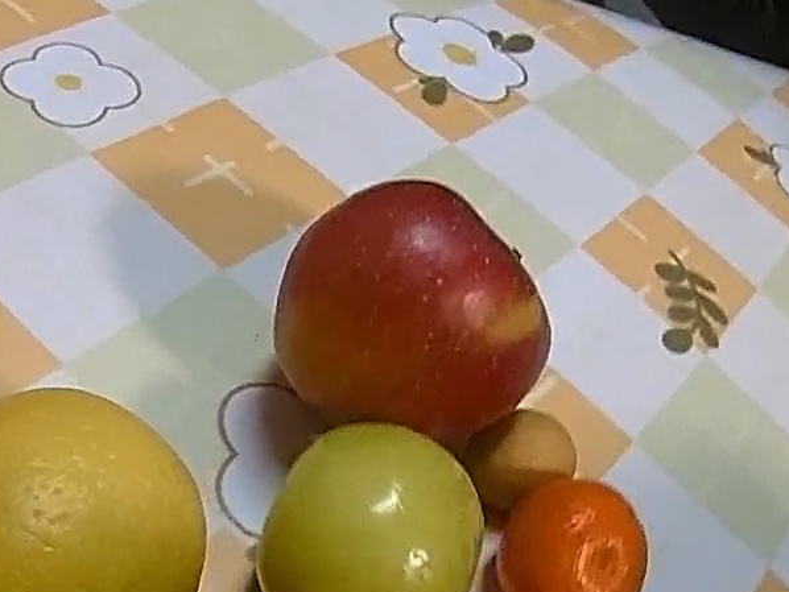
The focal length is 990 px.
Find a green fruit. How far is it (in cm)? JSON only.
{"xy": [378, 520], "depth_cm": 18.2}
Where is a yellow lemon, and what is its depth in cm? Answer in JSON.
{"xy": [48, 532], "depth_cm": 15.3}
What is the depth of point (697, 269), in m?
0.321
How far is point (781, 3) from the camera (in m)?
0.975
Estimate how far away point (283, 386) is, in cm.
24.4
